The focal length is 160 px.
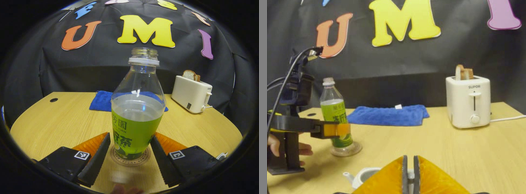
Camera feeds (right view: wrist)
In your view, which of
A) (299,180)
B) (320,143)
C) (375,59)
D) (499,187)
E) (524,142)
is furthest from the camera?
(375,59)

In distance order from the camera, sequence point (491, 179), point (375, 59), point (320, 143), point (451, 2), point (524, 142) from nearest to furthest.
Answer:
point (491, 179) → point (524, 142) → point (320, 143) → point (451, 2) → point (375, 59)

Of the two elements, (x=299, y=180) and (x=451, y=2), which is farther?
(x=451, y=2)

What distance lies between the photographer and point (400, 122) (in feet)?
1.780

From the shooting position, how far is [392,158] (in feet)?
1.057

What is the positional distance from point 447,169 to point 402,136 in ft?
0.678

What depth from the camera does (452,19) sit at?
557mm

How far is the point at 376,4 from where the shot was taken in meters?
0.704

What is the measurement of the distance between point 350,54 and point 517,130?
0.852 meters

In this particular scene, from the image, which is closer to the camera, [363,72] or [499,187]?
[499,187]

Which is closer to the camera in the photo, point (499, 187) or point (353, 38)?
point (499, 187)

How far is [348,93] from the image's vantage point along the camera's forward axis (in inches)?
33.28

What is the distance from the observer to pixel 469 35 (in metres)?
0.538

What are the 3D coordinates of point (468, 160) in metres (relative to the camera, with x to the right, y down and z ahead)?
(0.143, 0.151, 0.268)

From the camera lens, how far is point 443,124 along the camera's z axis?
0.492 metres

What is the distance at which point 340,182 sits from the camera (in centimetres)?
23.8

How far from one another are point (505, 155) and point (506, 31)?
1.790 ft

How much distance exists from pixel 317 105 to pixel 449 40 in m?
0.928

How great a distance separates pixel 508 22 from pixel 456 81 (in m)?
0.399

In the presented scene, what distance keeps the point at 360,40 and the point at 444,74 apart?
0.491m

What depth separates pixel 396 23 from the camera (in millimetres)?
678

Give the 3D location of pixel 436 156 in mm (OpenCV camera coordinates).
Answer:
(84, 150, 310)

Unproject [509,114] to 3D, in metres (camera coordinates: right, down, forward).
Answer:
(0.405, 0.080, 0.450)
